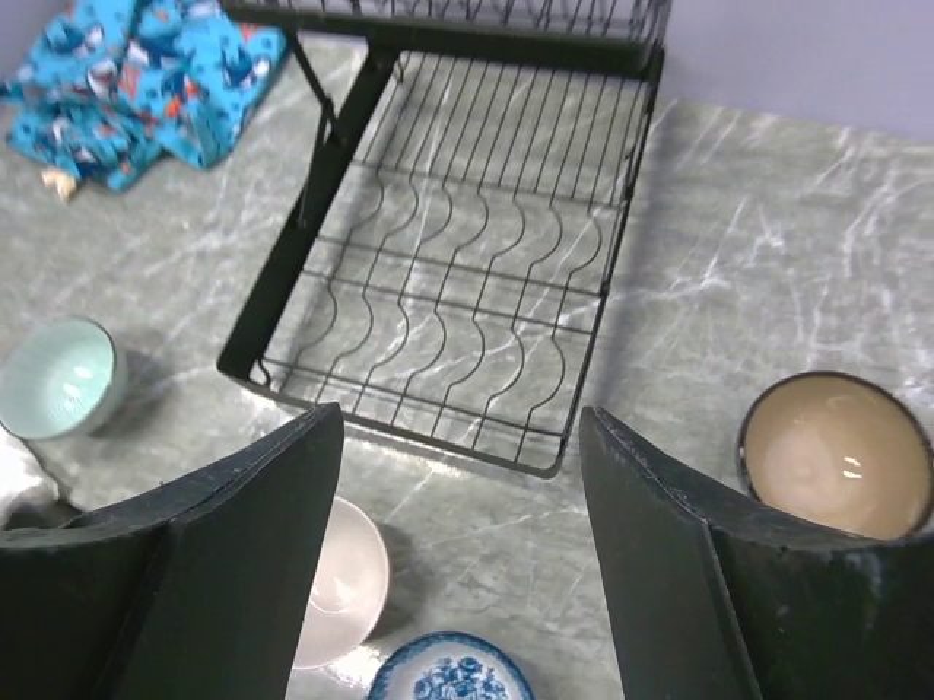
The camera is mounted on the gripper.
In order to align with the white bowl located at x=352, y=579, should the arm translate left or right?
left
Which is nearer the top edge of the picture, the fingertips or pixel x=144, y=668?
the fingertips
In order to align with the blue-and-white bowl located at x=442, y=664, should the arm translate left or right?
left
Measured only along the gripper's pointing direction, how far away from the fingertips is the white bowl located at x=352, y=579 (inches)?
~2.6 in
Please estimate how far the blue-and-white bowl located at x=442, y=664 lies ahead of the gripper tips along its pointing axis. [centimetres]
~0.6 cm
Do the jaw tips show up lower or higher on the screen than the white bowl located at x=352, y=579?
higher
